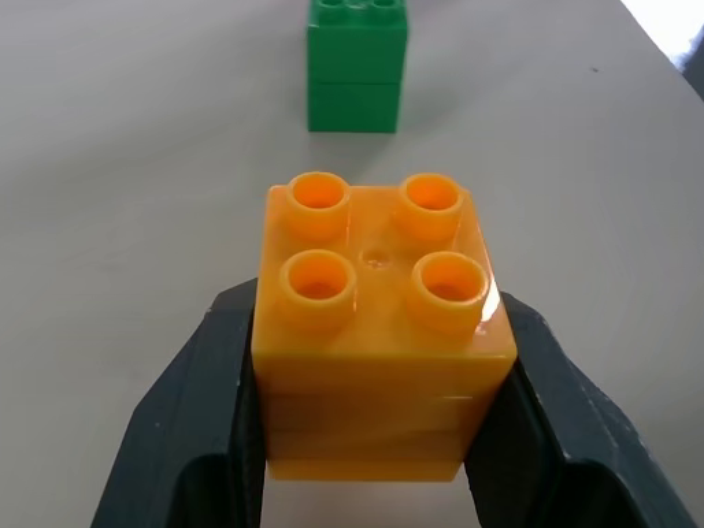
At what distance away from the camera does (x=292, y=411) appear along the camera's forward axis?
73 mm

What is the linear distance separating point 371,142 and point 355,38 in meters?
0.035

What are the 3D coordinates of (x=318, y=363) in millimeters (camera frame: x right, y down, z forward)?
(-4, 12, 68)

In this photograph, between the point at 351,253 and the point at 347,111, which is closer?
the point at 351,253

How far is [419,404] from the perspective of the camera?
2.88 inches

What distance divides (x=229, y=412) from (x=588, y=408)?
4.1 cm

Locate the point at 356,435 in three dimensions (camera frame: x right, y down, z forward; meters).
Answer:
(0.001, 0.025, 0.078)

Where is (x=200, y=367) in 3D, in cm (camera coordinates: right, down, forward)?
(-1.9, 1.3, 6.6)

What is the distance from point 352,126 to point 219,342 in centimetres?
13.3

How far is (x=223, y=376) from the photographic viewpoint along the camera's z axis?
0.065 meters

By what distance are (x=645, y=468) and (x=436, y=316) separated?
2.8 cm

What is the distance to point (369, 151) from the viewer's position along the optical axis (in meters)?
0.185

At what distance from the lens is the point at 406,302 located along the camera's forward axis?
0.236ft

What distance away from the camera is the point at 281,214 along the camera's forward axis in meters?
0.080

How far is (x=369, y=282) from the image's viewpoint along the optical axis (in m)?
0.074

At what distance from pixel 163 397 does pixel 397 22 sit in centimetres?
14.2

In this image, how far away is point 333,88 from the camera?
17.8cm

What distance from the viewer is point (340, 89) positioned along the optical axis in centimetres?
17.9

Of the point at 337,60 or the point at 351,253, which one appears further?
the point at 337,60

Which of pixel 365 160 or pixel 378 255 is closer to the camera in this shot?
pixel 378 255

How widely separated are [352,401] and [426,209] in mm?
28
